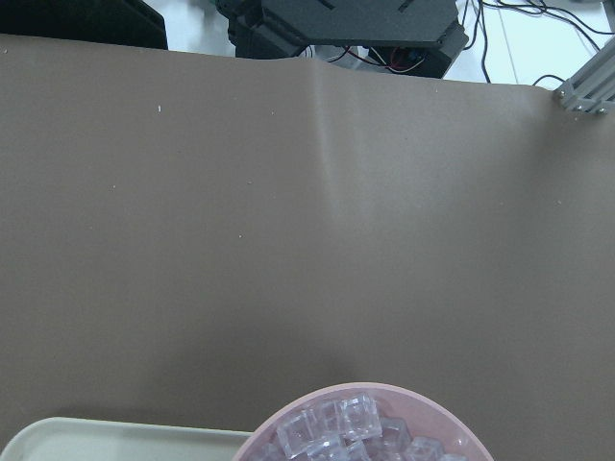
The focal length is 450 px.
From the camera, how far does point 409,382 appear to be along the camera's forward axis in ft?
1.305

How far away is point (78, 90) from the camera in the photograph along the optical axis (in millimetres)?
440

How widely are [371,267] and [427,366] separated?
0.103 m

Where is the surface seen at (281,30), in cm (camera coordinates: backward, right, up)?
(-49.4, -3.0, 22.4)

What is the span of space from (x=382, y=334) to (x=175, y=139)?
274 mm

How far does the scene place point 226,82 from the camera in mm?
475

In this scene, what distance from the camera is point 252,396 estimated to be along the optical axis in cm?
37.0

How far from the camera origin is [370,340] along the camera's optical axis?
15.94 inches

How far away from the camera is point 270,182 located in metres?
0.443

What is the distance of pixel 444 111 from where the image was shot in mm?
515

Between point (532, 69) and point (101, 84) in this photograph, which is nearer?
point (101, 84)

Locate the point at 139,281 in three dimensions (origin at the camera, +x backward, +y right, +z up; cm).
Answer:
(-38.7, -14.5, -4.2)

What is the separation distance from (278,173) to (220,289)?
0.428 ft

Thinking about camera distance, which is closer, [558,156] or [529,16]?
[558,156]

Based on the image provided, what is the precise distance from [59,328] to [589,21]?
37.06 inches

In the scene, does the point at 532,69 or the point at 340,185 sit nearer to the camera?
the point at 340,185

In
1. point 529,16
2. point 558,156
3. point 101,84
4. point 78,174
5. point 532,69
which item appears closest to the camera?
point 78,174

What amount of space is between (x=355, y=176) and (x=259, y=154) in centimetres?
10.0

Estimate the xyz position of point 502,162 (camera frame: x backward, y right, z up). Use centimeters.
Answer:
(-50.3, 21.9, 7.9)

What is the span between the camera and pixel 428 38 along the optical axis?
1.704 ft

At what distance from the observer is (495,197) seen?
485 mm

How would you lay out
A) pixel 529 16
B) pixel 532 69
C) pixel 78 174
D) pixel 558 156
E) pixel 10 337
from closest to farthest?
pixel 10 337, pixel 78 174, pixel 558 156, pixel 532 69, pixel 529 16

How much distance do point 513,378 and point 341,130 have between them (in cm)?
29.8
